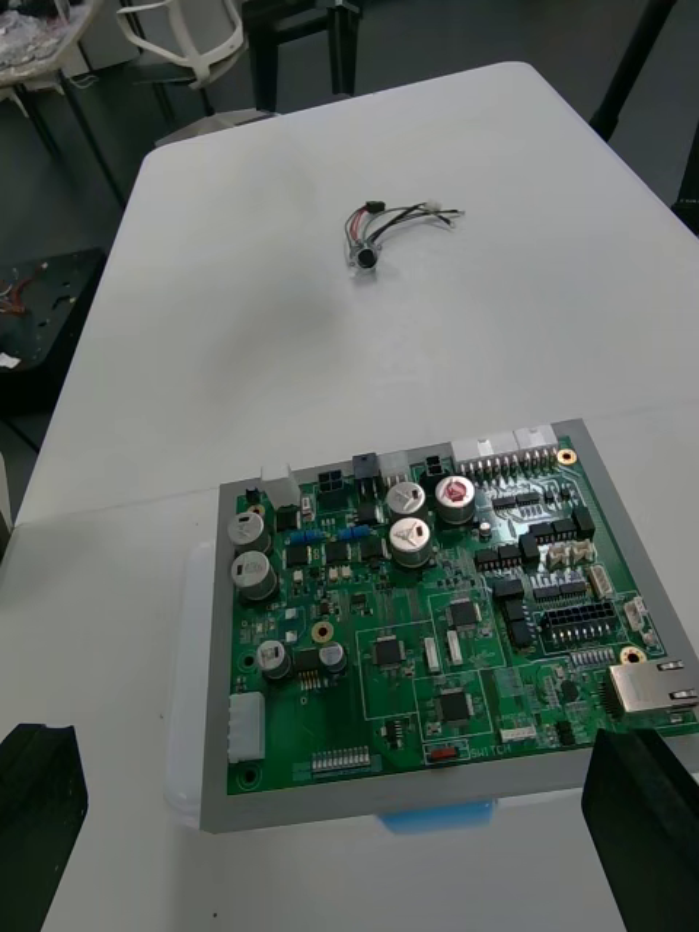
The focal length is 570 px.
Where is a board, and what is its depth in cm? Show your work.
Position in the image: (459, 656)
Opposite edges: (232, 642), (636, 584)
Span in the image = √((636 - 232)² + (642 - 584)²) = 408 px
Real span ≈ 17.2 cm
Depth = focal length · real span / span in the image = 570 · 17.2 / 408 = 24.0 cm
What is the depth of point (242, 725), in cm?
22.3
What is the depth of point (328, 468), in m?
0.301
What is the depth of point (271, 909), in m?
0.304
